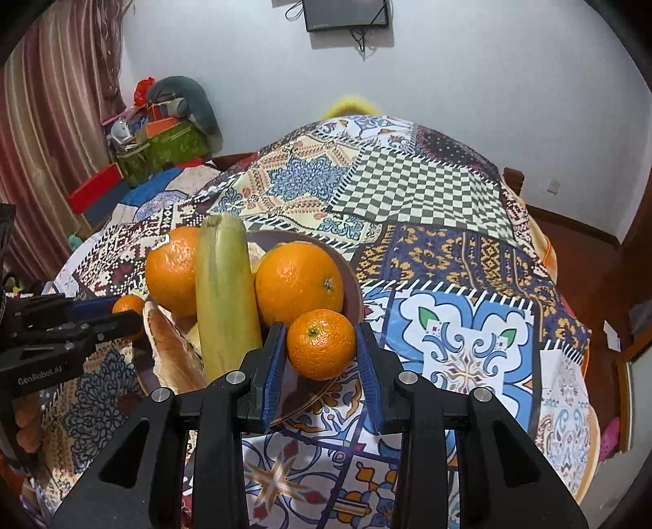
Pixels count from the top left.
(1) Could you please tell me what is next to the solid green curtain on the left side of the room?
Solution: The curtain is striped, not solid green; a pile of items is beside it
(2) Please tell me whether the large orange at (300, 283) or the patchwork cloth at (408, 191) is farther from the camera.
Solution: patchwork cloth
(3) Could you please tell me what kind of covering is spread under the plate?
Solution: A colourful patchwork-patterned cloth
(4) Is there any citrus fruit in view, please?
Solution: Yes, there are oranges
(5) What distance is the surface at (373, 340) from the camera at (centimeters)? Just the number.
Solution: 10.1
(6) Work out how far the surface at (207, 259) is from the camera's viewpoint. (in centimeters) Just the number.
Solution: 12.7
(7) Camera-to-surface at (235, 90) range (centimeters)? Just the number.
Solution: 115.6
